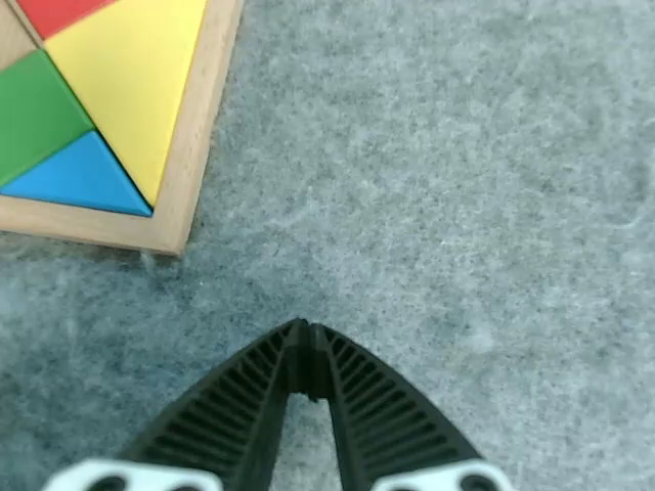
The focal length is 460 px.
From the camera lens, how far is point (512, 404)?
0.138 meters

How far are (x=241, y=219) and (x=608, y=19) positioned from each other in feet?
0.490

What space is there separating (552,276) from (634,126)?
0.062 meters

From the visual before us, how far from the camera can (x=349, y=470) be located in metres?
0.084

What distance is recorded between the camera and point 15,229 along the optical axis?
0.460 feet

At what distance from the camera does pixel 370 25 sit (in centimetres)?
16.4

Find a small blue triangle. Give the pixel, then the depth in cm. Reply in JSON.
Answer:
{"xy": [87, 174], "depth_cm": 14.2}

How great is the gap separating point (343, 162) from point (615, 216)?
0.090 meters

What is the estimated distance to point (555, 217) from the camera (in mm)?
150

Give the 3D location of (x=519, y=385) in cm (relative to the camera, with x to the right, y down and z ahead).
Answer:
(5.4, 4.2, 13.9)

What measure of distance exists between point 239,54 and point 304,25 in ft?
0.083

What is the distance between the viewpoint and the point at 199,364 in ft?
0.453

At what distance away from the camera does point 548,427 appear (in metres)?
0.136

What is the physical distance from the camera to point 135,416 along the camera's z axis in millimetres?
134

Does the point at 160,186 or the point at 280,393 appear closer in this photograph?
the point at 280,393

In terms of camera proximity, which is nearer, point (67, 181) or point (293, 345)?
point (293, 345)

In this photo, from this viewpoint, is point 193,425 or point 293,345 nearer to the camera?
point 193,425

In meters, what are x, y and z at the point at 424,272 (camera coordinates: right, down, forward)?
(0.027, 0.008, 0.146)
